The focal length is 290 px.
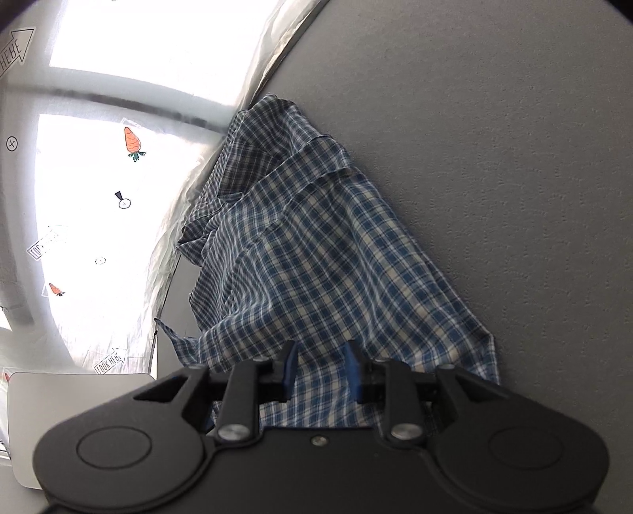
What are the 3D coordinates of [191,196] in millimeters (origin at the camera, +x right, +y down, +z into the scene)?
(-249, -149, 510)

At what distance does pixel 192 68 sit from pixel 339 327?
0.413m

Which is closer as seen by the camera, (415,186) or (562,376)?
(562,376)

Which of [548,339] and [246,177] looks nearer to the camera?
[548,339]

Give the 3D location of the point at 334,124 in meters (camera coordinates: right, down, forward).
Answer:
(0.011, -0.136, 0.244)

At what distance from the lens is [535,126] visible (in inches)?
4.52

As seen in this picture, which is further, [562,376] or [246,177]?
[246,177]

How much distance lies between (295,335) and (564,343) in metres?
0.145

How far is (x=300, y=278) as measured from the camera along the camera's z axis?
0.176 meters

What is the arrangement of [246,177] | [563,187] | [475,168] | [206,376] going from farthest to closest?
[246,177]
[475,168]
[563,187]
[206,376]

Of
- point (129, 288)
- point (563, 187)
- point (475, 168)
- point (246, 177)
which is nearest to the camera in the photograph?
point (563, 187)

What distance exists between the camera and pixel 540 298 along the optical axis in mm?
114

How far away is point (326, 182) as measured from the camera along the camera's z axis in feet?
0.600

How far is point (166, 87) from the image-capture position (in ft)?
1.071

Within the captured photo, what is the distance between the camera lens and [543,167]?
11.3 cm

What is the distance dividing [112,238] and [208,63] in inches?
16.34

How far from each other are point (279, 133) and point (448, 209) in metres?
0.210

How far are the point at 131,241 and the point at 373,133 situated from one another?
0.579 meters

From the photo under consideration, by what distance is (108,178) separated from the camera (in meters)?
0.404

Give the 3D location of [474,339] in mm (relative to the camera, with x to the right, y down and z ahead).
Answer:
(71, 30, 123)

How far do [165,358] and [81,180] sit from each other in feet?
1.615

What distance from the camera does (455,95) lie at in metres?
0.154

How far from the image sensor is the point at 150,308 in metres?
0.739
